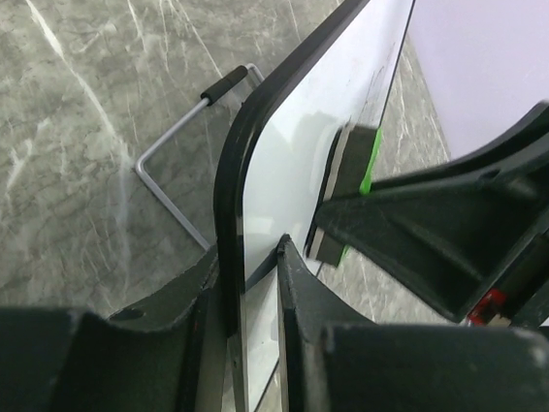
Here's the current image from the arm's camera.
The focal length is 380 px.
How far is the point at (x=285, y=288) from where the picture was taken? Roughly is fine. Roughly 10 centimeters from the viewpoint.
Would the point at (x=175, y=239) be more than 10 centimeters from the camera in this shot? yes
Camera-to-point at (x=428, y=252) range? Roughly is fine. The point at (x=428, y=252) sits about 17 centimeters away.
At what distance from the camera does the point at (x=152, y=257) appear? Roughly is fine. 22 centimeters from the camera.
